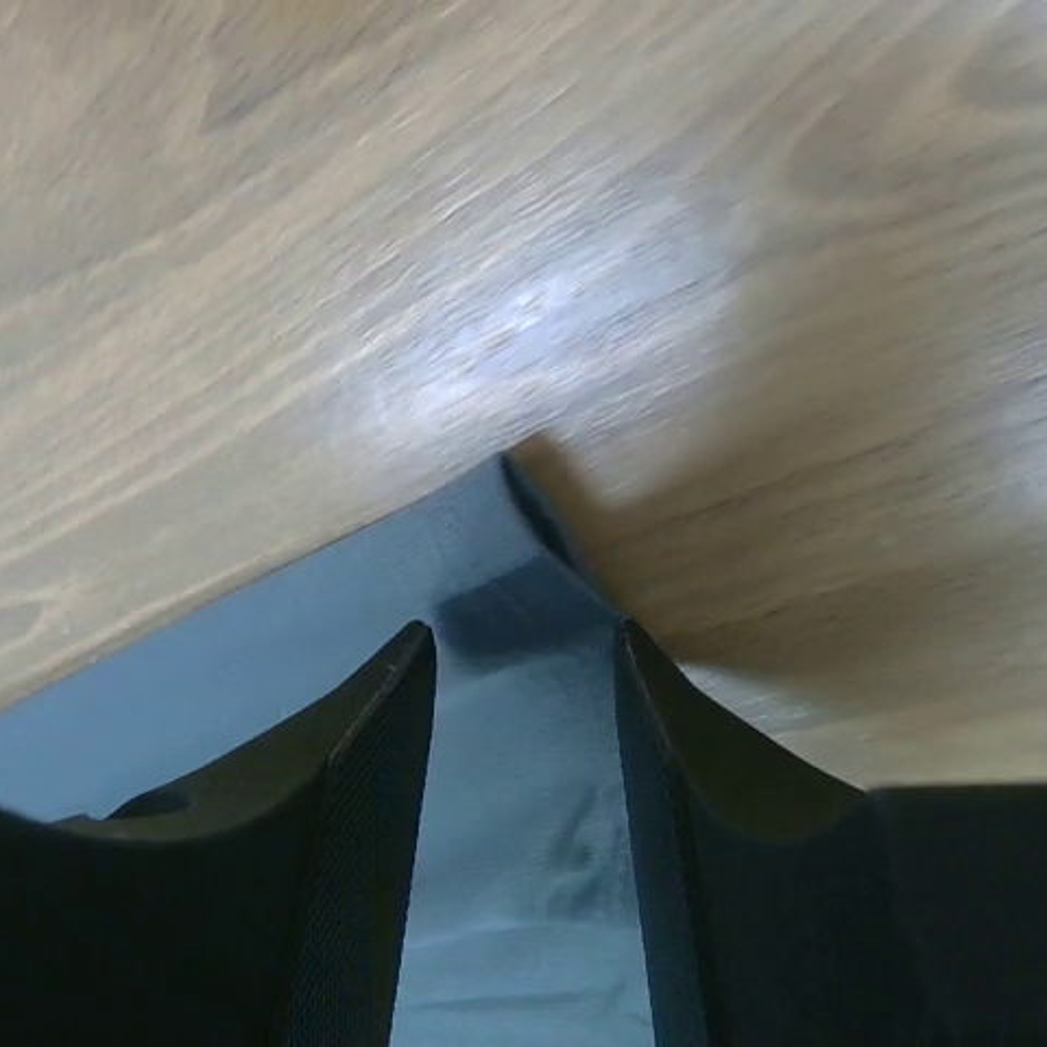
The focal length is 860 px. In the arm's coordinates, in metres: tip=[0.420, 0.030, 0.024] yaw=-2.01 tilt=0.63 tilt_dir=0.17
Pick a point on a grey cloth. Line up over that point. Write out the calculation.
Grey cloth: at (522, 947)
Going straight down, the gripper lands at: (545, 614)
Offset right in the image ≈ -0.009 m
Offset up in the image ≈ -0.089 m
Image right, in the arm's axes = (cos(yaw), sin(yaw)) = (cos(-2.01), sin(-2.01)) = (-0.425, -0.905)
Image up, in the arm's axes = (-sin(yaw), cos(yaw)) = (0.905, -0.425)
Move = offset right × image right + offset up × image up = -0.009 × (-0.425, -0.905) + (-0.089) × (0.905, -0.425) = (-0.077, 0.046) m
Target = tip + move = (0.420, 0.030) + (-0.077, 0.046) = (0.343, 0.076) m
Length of the move = √((-0.077)² + 0.046²) = 0.090 m
Lined up before the move (within 0.02 m)? 0.090 ≥ 0.02, so no
